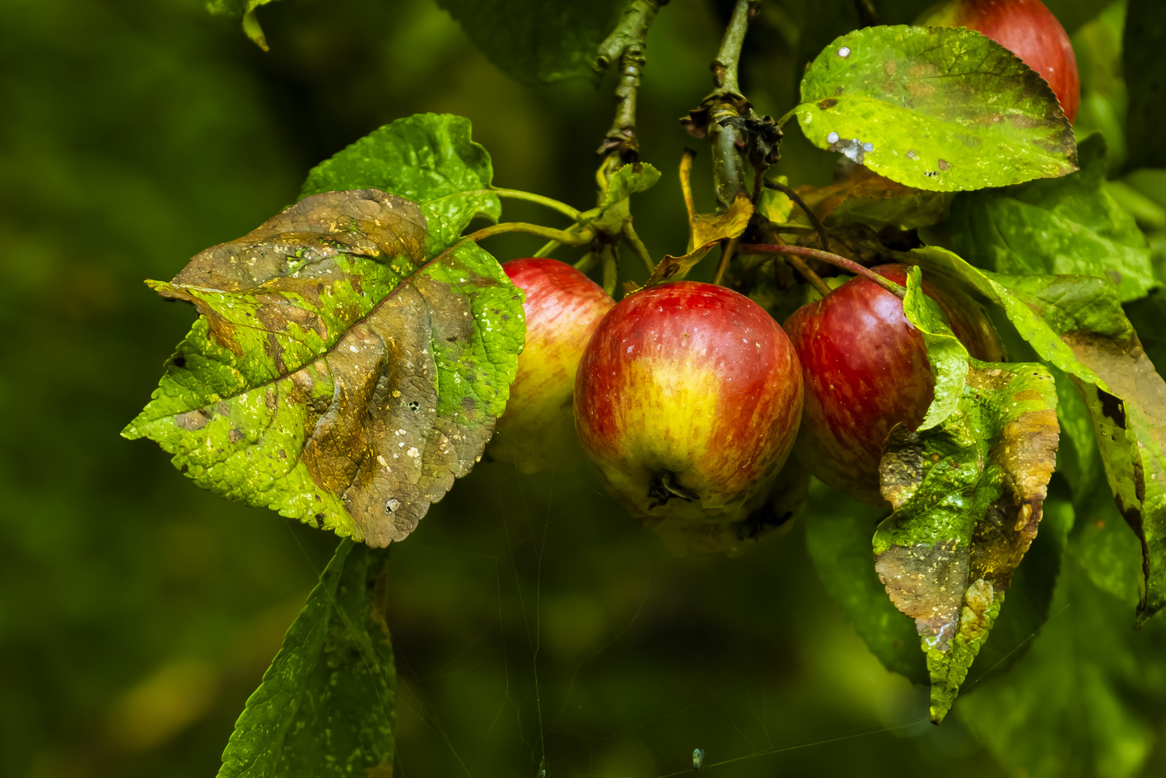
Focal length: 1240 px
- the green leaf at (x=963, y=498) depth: 10.3 inches
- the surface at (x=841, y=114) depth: 12.2 inches
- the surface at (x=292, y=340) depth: 11.0 inches
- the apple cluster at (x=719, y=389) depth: 11.2 inches
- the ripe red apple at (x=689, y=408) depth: 11.3 inches
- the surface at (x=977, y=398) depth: 10.6 inches
